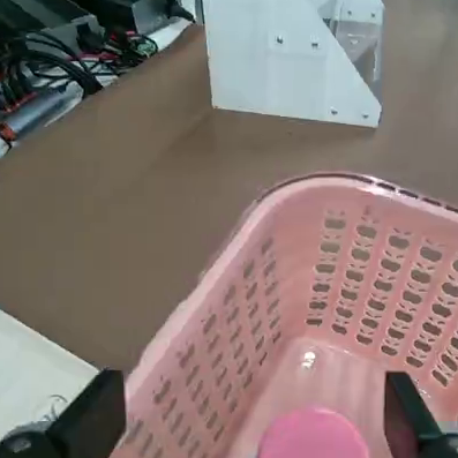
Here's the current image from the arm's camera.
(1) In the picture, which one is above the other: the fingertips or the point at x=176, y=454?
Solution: The fingertips
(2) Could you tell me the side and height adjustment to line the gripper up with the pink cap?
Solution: Right by 1.9 centimeters, then down by 2.8 centimeters
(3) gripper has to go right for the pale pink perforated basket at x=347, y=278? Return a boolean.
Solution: True
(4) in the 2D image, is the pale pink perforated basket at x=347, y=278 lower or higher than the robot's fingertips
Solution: Higher
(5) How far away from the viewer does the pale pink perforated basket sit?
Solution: 33.7 centimeters
